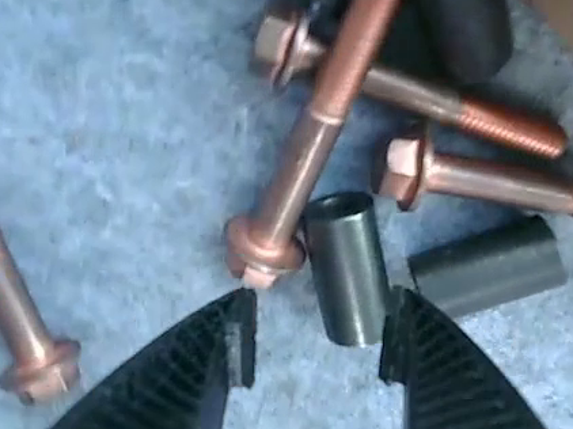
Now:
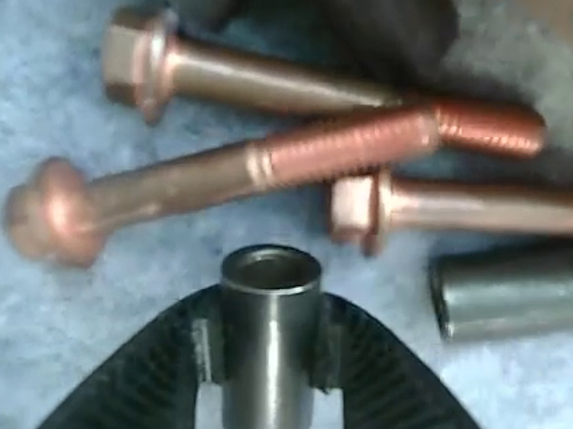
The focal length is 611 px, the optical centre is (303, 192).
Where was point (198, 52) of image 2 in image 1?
[324, 39]
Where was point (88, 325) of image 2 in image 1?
[175, 249]
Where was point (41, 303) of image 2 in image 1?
[142, 225]
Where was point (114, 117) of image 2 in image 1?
[239, 80]
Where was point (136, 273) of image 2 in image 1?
[225, 212]
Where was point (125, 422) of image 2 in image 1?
on the gripper
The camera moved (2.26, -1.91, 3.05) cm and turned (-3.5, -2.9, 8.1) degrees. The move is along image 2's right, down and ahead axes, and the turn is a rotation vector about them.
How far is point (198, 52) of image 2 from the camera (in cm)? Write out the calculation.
Same point in image 1: (324, 39)
Lens distortion: small
Without the rotation = (324, 39) rotated by (3.5, 2.9, -8.1) degrees = (331, -5)
Shift in x = 331 − 198 = 133 px
Pixels from centre = 331 − 303 = 28 px
Depth = (focal length × move right − pixels from centre × move ahead) ÷ shift = (611 × 2.26 − 28 × 3.05) ÷ 133 = (1380.86 − 85.4) ÷ 133 = 1295.46 ÷ 133 = 9.7 cm
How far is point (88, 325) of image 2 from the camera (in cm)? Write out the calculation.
Same point in image 1: (175, 249)
Lens distortion: small
Without the rotation = (175, 249) rotated by (3.5, 2.9, -8.1) degrees = (214, 226)
Shift in x = 214 − 88 = 126 px
Pixels from centre = 214 − 303 = -89 px
Depth = (focal length × move right − pixels from centre × move ahead) ÷ shift = (611 × 2.26 − (-89) × 3.05) ÷ 126 = (1380.86 − (-271.45)) ÷ 126 = 1652.31 ÷ 126 = 13.1 cm
